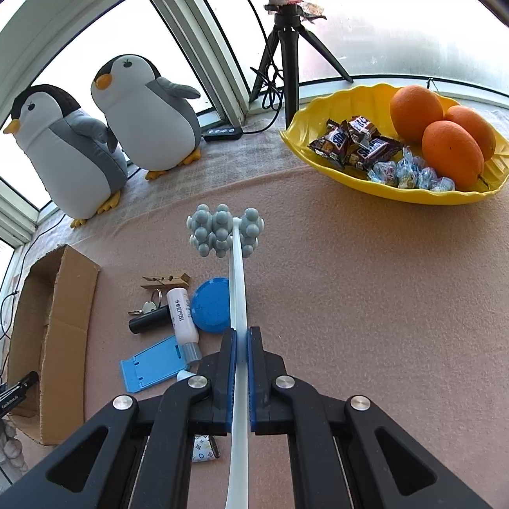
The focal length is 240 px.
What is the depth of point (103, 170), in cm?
33.4
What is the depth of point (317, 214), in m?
0.222
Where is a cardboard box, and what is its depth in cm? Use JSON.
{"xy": [49, 334], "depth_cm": 19.9}
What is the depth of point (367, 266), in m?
0.183
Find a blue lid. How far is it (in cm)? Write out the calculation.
Position in the image: (210, 299)
Edge pixels: (209, 279), (211, 332)
Span in pixels = √((211 − 209)² + (332 − 279)²) = 53 px
Actual span ≈ 4.7 cm
Distance from the camera = focal length × actual span ÷ span in pixels = 240 × 4.7 ÷ 53 = 21.3 cm
